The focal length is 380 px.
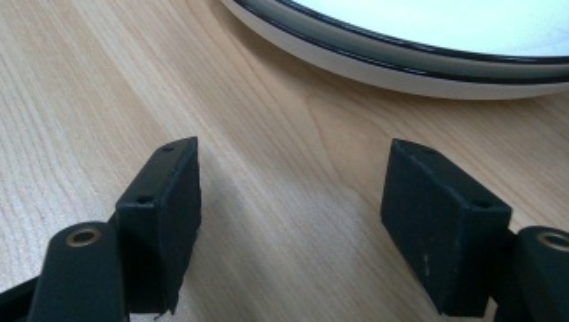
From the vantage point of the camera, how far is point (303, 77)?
0.133 meters

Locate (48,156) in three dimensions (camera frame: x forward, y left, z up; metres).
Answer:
(0.112, 0.073, 0.001)

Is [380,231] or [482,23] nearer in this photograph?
[380,231]

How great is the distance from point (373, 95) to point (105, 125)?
0.089m

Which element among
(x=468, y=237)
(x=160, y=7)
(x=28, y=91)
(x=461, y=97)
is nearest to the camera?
(x=468, y=237)

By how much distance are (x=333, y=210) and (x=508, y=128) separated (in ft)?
0.216

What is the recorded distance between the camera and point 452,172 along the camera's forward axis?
0.258 ft

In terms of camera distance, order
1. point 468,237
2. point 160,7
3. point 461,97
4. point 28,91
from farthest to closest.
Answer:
point 160,7
point 28,91
point 461,97
point 468,237

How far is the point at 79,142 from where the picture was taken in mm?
115

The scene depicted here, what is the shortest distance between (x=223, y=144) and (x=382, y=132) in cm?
5.1

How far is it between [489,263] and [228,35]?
0.111 metres

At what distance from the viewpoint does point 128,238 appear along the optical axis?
65 millimetres

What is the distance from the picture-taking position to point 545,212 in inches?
4.49

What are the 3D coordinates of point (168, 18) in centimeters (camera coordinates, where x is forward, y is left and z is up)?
(14.4, 4.5, 5.6)

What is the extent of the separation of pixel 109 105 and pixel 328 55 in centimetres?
7.4

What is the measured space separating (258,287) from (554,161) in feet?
0.322

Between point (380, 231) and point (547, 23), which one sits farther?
point (547, 23)

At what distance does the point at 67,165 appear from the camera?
11.1cm

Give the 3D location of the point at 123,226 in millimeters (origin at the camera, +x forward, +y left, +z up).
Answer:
(65, 28, -11)

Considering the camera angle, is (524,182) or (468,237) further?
(524,182)

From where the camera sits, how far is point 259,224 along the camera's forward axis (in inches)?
4.19

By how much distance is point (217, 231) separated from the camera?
10.5 centimetres

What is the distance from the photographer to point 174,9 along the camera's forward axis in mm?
146
